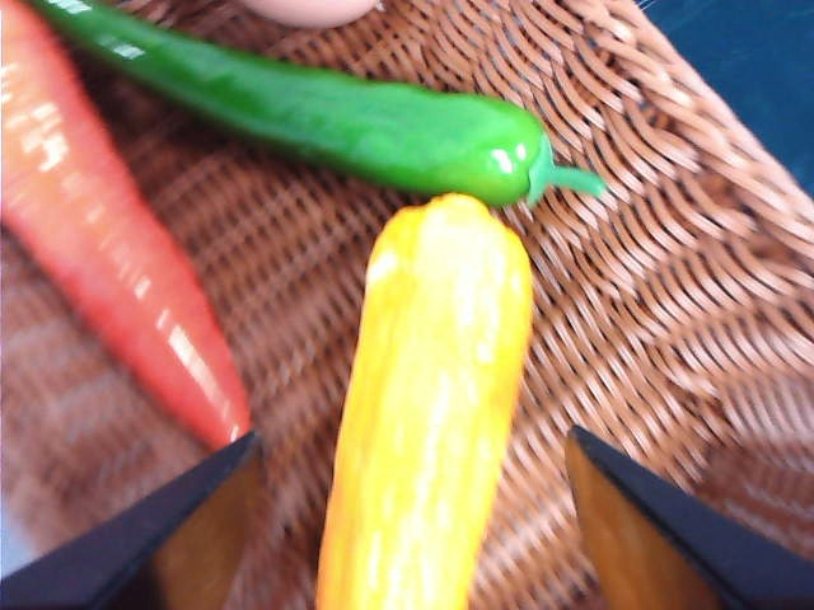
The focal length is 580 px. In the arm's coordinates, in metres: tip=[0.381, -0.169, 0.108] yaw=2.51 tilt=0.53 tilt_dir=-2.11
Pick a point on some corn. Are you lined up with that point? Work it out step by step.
Corn: pixel (433, 407)
Where the gripper would land: (425, 438)
Gap right in the picture ~ 0.002 m
Gap up in the picture ~ 0.008 m
Picture right, in the arm's axes = (cos(yaw), sin(yaw)) = (cos(2.51), sin(2.51)) = (-0.807, 0.590)
Picture up, in the arm's axes = (-sin(yaw), cos(yaw)) = (-0.590, -0.807)
Move = gap right * picture right + gap up * picture up = 0.002 * (-0.807, 0.590) + 0.008 * (-0.590, -0.807) = (-0.006, -0.005) m
Goal = tip + move = (0.381, -0.169) + (-0.006, -0.005) = (0.375, -0.174) m
Distance to move = sqrt((-0.006)**2 + (-0.005)**2) = 0.008 m
Lined up (within 0.02 m)? 0.008 < 0.02, so yes
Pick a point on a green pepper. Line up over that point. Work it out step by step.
Green pepper: pixel (356, 120)
Where the gripper would land: (425, 438)
Gap right in the picture ~ -0.020 m
Gap up in the picture ~ 0.094 m
Picture right, in the arm's axes = (cos(yaw), sin(yaw)) = (cos(2.51), sin(2.51)) = (-0.807, 0.590)
Picture up, in the arm's axes = (-sin(yaw), cos(yaw)) = (-0.590, -0.807)
Move = gap right * picture right + gap up * picture up = -0.020 * (-0.807, 0.590) + 0.094 * (-0.590, -0.807) = (-0.039, -0.088) m
Goal = tip + move = (0.381, -0.169) + (-0.039, -0.088) = (0.342, -0.257) m
Distance to move = sqrt((-0.039)**2 + (-0.088)**2) = 0.096 m
Lined up before moving (within 0.02 m)? 0.096 >= 0.02, so no
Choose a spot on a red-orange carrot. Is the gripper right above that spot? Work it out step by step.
Red-orange carrot: pixel (115, 256)
Where the gripper would land: (425, 438)
Gap right in the picture ~ -0.088 m
Gap up in the picture ~ 0.051 m
Picture right, in the arm's axes = (cos(yaw), sin(yaw)) = (cos(2.51), sin(2.51)) = (-0.807, 0.590)
Picture up, in the arm's axes = (-sin(yaw), cos(yaw)) = (-0.590, -0.807)
Move = gap right * picture right + gap up * picture up = -0.088 * (-0.807, 0.590) + 0.051 * (-0.590, -0.807) = (0.041, -0.093) m
Goal = tip + move = (0.381, -0.169) + (0.041, -0.093) = (0.422, -0.262) m
Distance to move = sqrt(0.041**2 + (-0.093)**2) = 0.102 m
Lined up (within 0.02 m)? 0.102 >= 0.02, so no
